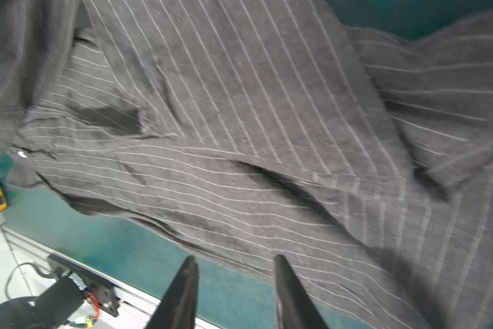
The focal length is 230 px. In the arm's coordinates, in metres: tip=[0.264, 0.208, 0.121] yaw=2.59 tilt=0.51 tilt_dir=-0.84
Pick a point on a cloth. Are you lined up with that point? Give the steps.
Cloth: pixel (233, 121)
Spot straight below the gripper: (284, 174)
Error right in the image: about -0.041 m
Error up in the image: about 0.034 m
Image right, in the arm's axes = (cos(yaw), sin(yaw)) = (cos(2.59), sin(2.59)) = (-0.852, 0.524)
Image up, in the arm's axes = (-sin(yaw), cos(yaw)) = (-0.524, -0.852)
Move = error right * image right + error up * image up = -0.041 * (-0.852, 0.524) + 0.034 * (-0.524, -0.852) = (0.017, -0.050) m
Goal = tip + move = (0.264, 0.208) + (0.017, -0.050) = (0.281, 0.158) m
Length of the move = sqrt(0.017^2 + (-0.050)^2) = 0.053 m
Lined up (within 0.02 m)? 0.053 >= 0.02, so no
